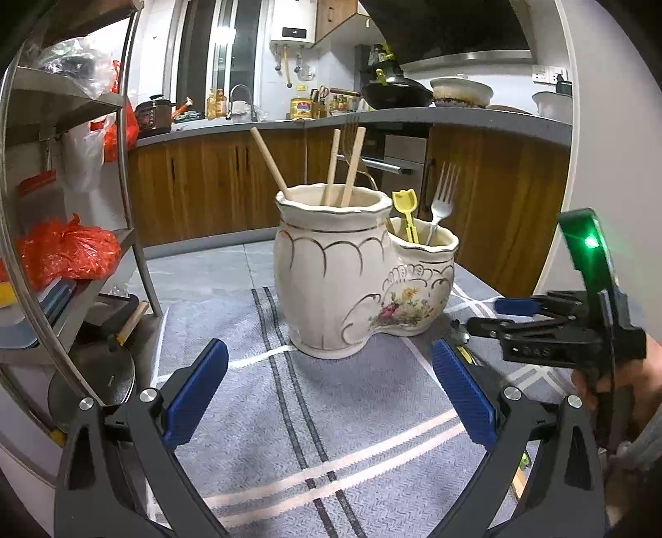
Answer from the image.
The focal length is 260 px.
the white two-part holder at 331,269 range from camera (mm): 162
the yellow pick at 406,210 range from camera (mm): 250
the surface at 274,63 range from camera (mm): 1516
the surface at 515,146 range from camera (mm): 355
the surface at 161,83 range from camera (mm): 1159
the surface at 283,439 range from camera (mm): 144
